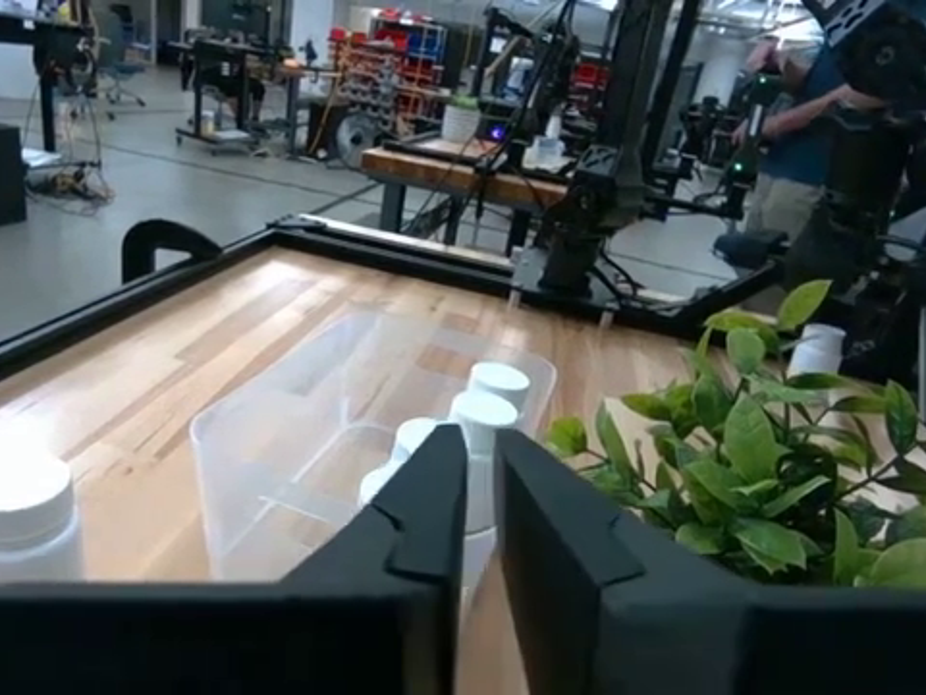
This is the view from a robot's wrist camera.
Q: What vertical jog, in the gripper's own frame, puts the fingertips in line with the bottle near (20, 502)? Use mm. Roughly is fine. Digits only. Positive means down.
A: 72
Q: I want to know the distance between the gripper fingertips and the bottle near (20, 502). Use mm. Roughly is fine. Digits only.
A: 198
